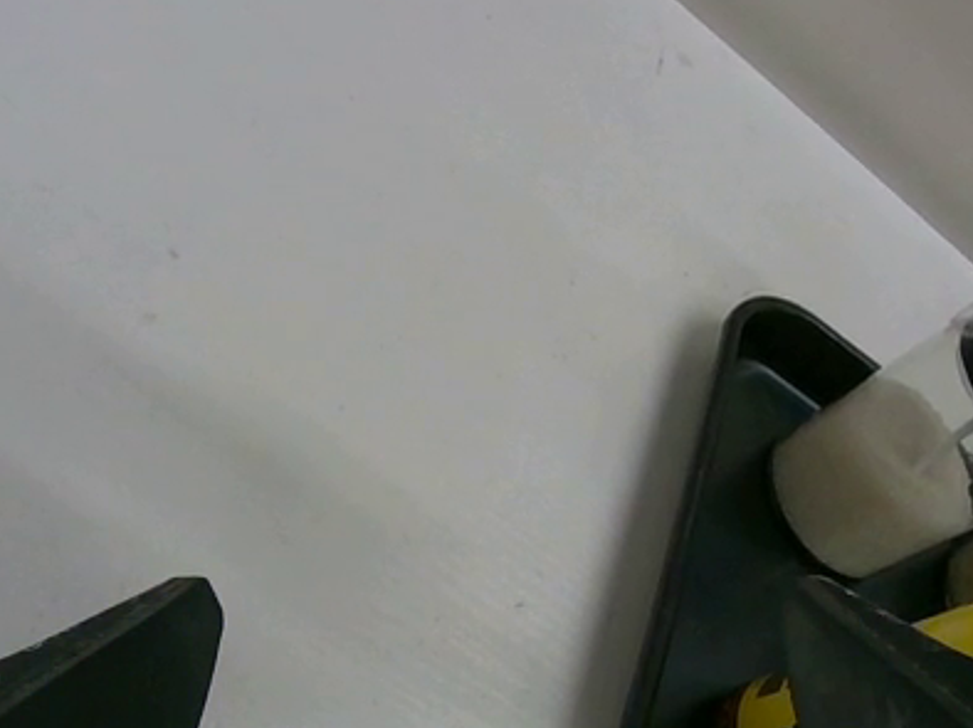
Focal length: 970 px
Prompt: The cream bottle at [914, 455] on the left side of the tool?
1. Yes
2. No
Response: 2

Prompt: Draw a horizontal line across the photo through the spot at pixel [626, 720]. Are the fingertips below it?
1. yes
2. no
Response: 2

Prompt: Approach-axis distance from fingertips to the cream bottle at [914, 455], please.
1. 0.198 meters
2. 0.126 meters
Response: 2

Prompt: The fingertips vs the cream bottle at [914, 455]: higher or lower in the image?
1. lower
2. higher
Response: 1

